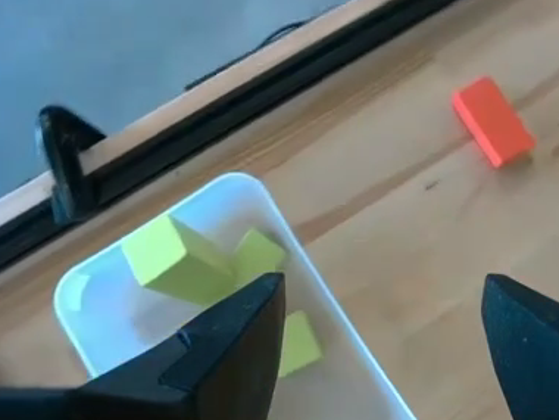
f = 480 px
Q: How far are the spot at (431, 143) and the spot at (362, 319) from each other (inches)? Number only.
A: 5.2
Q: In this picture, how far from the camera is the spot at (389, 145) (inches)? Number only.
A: 13.2
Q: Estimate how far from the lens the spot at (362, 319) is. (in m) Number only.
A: 0.314
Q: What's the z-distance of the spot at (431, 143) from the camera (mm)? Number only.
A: 332
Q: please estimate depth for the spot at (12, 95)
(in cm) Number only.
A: 137.5
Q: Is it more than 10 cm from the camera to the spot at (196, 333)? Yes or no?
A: no
